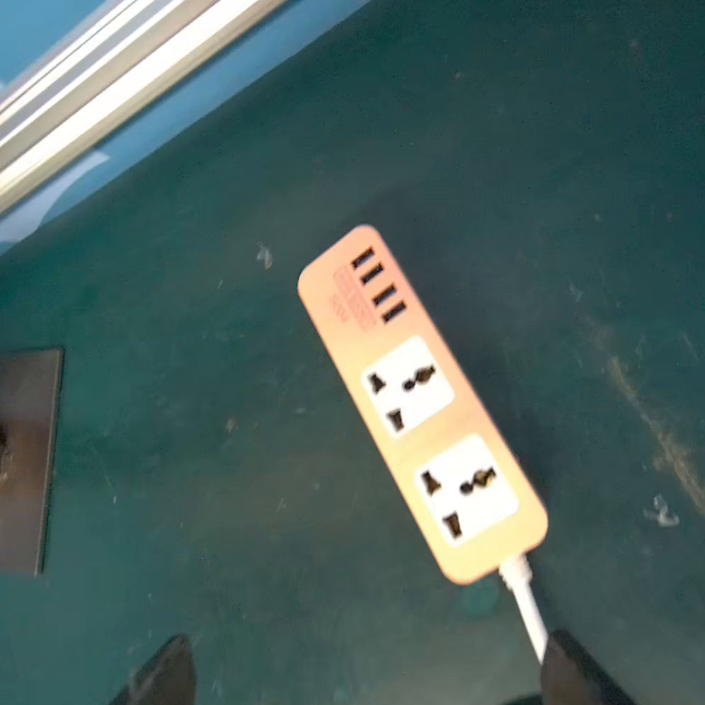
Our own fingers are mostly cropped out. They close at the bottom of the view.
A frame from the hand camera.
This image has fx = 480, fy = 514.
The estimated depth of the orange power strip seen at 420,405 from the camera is twenty-two centimetres.
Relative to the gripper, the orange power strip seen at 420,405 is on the right.
